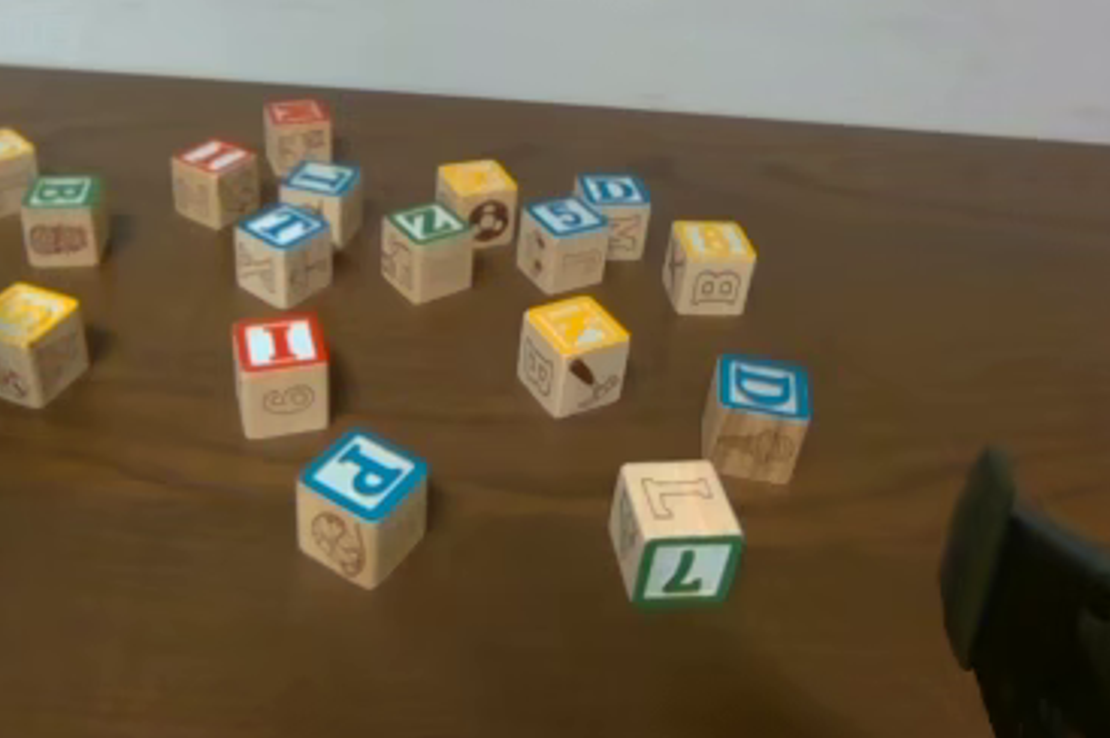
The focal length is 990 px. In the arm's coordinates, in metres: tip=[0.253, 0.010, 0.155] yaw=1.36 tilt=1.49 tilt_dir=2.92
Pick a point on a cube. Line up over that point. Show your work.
Cube: at (367, 479)
Going straight down, the gripper lands: below the picture
Offset right in the picture ~ -0.020 m
Offset up in the picture ~ 0.156 m
Picture right, in the arm's axes = (cos(yaw), sin(yaw)) = (cos(1.36), sin(1.36)) = (0.209, 0.978)
Picture up, in the arm's axes = (-sin(yaw), cos(yaw)) = (-0.978, 0.209)
Move = offset right * picture right + offset up * picture up = -0.020 * (0.209, 0.978) + 0.156 * (-0.978, 0.209) = (-0.157, 0.013) m
Target = tip + move = (0.253, 0.010) + (-0.157, 0.013) = (0.096, 0.023) m
Length of the move = sqrt((-0.157)**2 + 0.013**2) = 0.158 m
Lined up before the move (within 0.02 m)? 0.158 >= 0.02, so no
